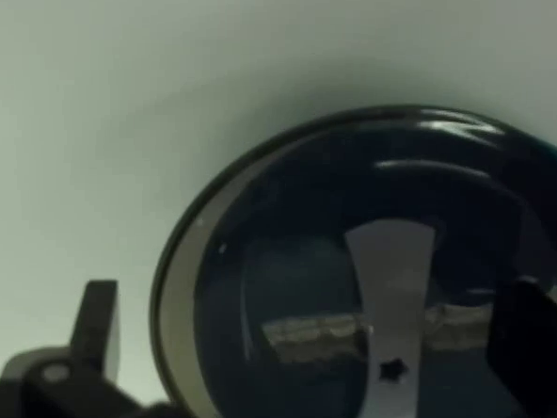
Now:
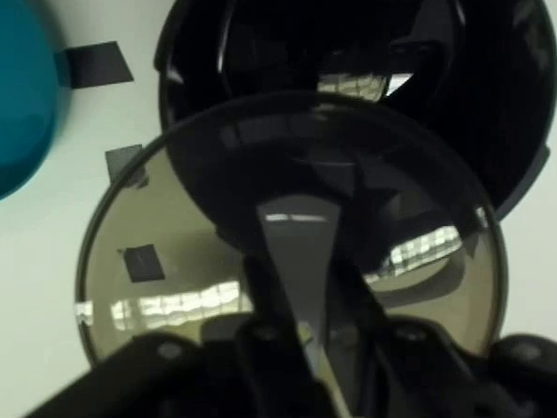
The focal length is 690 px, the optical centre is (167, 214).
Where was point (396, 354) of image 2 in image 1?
on the gripper
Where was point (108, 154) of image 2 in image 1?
out of view
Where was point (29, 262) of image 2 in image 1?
out of view
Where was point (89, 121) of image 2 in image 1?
out of view
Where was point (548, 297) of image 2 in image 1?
out of view
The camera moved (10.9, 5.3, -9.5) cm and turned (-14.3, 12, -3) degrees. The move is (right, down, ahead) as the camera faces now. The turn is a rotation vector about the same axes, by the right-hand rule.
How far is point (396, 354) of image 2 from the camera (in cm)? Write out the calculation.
In image 1: it moves with the camera, so can't triangulate
Depth by eye ≈ 11.9 cm
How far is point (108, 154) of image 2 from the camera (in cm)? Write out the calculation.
In image 1: out of view, so can't triangulate
Depth by eye ≈ 31.2 cm
